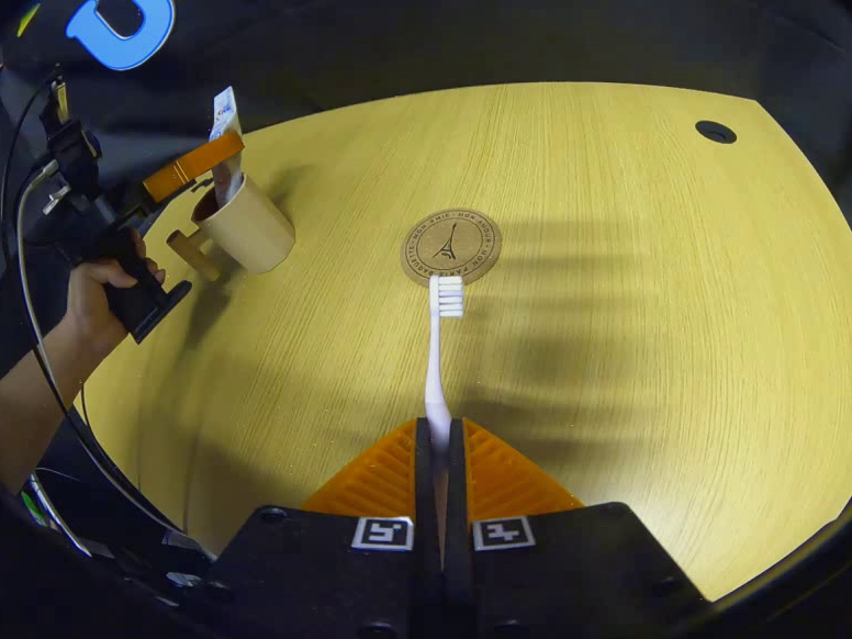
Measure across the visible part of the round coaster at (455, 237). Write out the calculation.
True span ≈ 9.1 cm
Opposite edges: (402, 249), (500, 242)
Span in pixels = sqrt((500 - 402)^2 + (249 - 242)^2) = 98 px
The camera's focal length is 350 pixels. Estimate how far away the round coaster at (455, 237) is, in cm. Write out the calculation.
Depth = focal length * true span / span in pixels = 350 * 9.1 / 98 = 32.5 cm
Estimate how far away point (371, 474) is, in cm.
9.7
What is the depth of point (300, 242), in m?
0.397
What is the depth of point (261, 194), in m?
0.345
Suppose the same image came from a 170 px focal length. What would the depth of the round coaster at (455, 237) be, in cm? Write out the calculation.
Depth = focal length * true span / span in pixels = 170 * 9.1 / 98 = 15.8 cm
